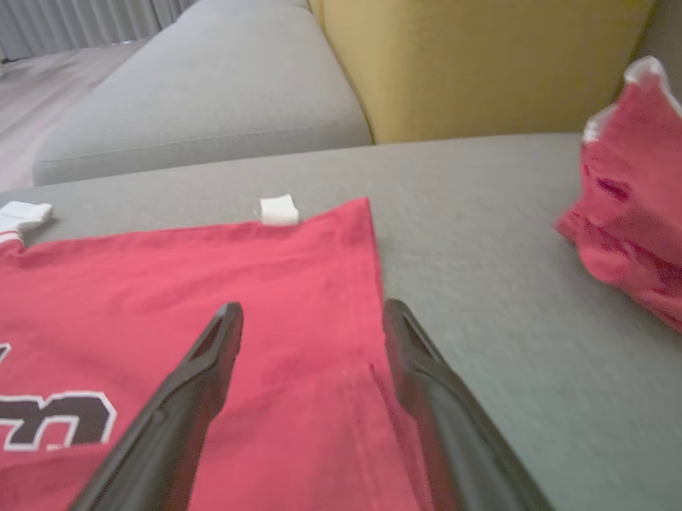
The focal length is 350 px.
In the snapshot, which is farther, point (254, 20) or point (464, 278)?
point (254, 20)

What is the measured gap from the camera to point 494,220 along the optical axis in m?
0.265

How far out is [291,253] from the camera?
0.757ft

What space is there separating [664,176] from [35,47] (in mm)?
4491

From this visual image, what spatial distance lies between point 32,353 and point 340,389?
179 millimetres

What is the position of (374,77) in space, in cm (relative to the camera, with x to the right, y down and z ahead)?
(5.0, -27.9, 57.7)

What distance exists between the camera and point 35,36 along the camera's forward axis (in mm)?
2952

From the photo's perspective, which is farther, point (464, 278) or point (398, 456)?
point (464, 278)

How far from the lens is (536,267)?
22.8 centimetres

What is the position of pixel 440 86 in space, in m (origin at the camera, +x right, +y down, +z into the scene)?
(0.124, -0.212, 0.469)

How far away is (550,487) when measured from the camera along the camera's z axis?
0.138m

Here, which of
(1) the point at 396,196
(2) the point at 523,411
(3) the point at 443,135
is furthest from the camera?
(3) the point at 443,135

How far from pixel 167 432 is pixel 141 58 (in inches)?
40.26

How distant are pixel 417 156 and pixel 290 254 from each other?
191 millimetres

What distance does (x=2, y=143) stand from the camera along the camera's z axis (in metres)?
1.469

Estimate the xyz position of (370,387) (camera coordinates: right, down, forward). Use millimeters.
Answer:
(13, 59, 155)

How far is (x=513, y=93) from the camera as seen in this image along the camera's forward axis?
479 millimetres

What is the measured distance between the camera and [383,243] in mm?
245

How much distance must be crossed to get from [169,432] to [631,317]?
0.238 m

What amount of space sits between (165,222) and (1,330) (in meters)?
0.130

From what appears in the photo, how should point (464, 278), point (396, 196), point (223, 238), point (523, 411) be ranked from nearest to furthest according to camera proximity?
point (523, 411), point (464, 278), point (223, 238), point (396, 196)

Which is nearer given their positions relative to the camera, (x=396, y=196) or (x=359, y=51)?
(x=396, y=196)

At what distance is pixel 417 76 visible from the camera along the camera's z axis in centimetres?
47.0
